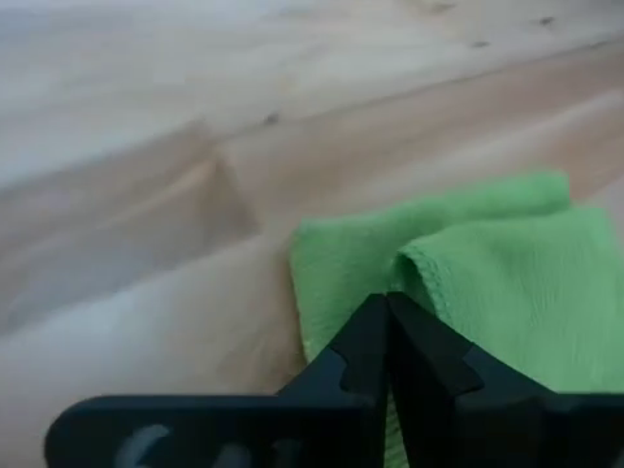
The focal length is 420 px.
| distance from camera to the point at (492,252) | 0.130 m |
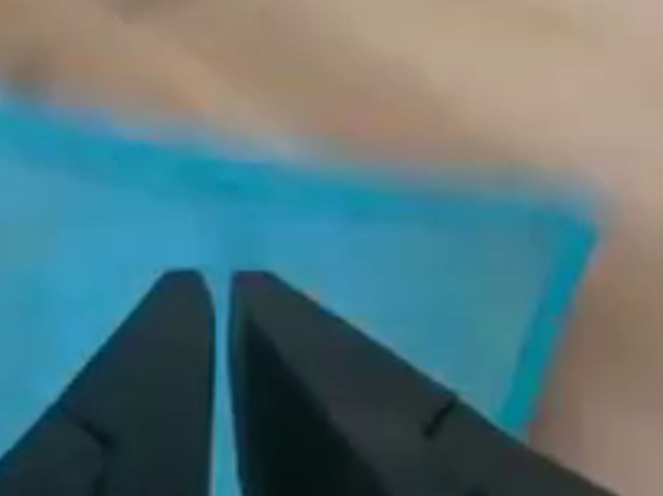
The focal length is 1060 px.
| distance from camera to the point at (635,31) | 0.270 m |
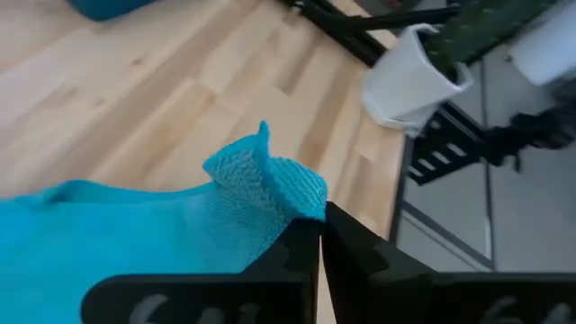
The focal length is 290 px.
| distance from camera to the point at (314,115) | 0.478 m |
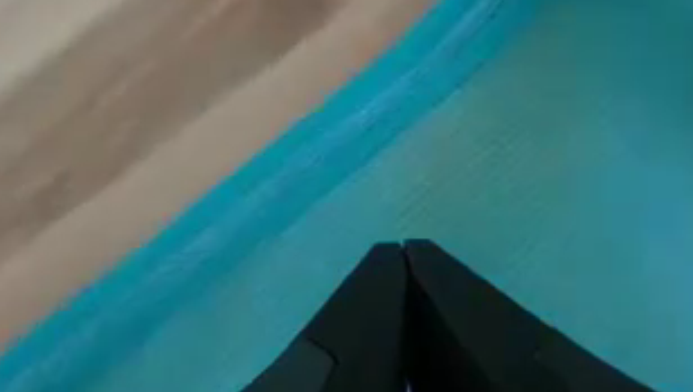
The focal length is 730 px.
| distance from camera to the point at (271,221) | 0.144 m |
